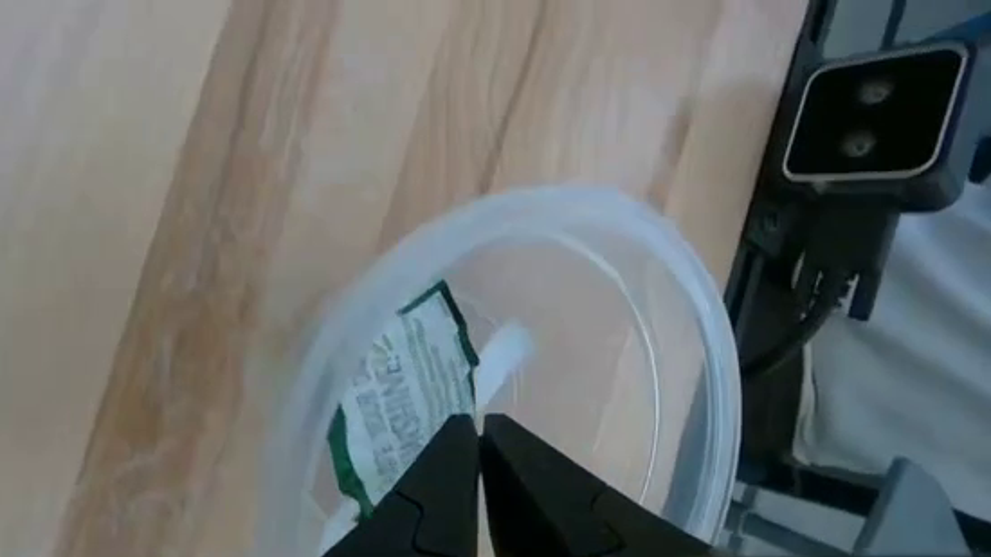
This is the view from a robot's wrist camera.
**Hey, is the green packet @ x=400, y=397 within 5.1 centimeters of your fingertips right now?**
Yes

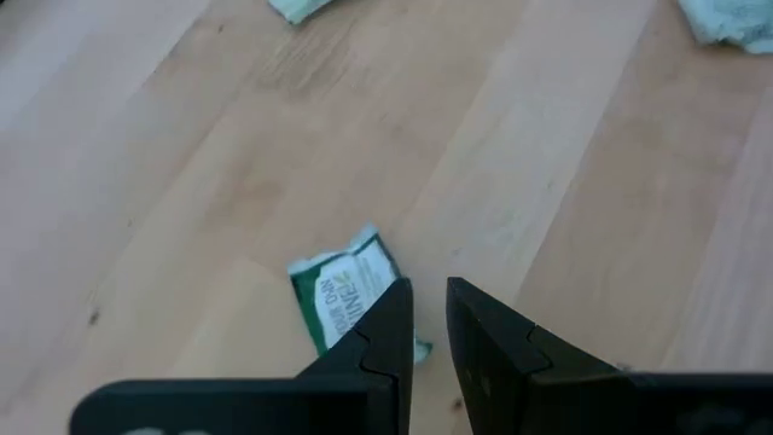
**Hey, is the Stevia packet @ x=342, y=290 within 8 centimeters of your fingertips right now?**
Yes

